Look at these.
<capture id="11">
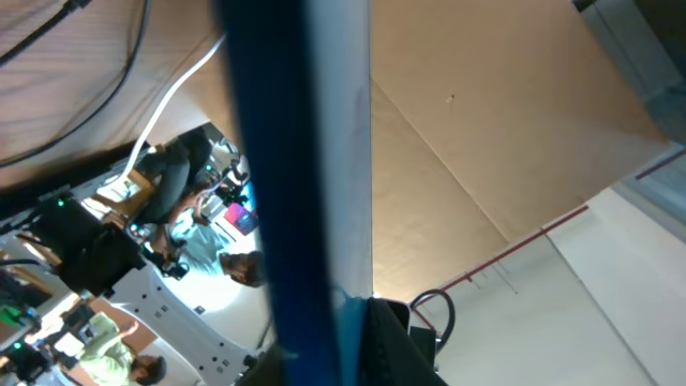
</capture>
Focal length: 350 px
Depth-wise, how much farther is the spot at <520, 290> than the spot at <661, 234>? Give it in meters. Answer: Roughly 0.92m.
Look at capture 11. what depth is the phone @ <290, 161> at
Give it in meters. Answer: 0.05m from the camera.
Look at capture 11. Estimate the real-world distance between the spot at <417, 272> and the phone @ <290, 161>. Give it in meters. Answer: Roughly 1.04m in a straight line.
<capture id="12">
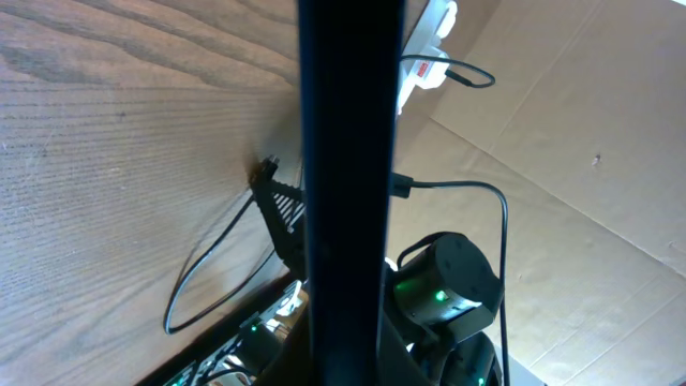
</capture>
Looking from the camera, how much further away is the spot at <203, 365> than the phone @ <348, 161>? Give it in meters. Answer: by 0.44m
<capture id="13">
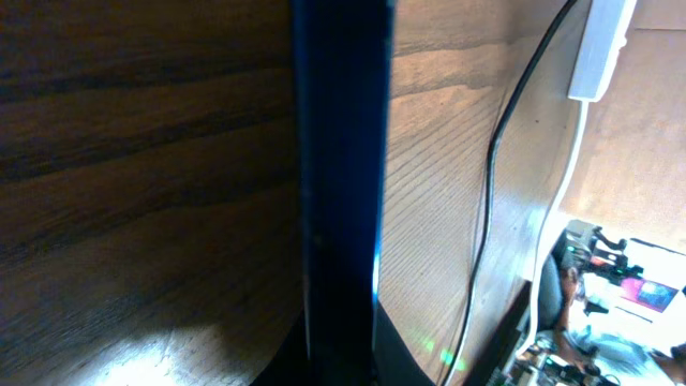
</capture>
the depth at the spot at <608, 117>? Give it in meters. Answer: 0.70m or so.
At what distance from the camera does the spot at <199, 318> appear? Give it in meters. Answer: Close to 0.09m.
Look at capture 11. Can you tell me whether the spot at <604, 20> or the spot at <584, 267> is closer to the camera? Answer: The spot at <604, 20> is in front.
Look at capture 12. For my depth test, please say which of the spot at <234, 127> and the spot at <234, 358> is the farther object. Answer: The spot at <234, 358> is further away.
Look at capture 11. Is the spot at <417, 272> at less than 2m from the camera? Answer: yep
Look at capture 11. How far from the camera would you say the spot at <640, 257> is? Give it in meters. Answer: Close to 2.30m.
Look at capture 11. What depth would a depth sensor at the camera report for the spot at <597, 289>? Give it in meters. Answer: Close to 2.63m.
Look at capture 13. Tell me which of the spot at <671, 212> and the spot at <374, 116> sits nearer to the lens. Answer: Looks like the spot at <374, 116>.
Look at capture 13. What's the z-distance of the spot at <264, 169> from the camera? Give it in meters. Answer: 0.09m from the camera.
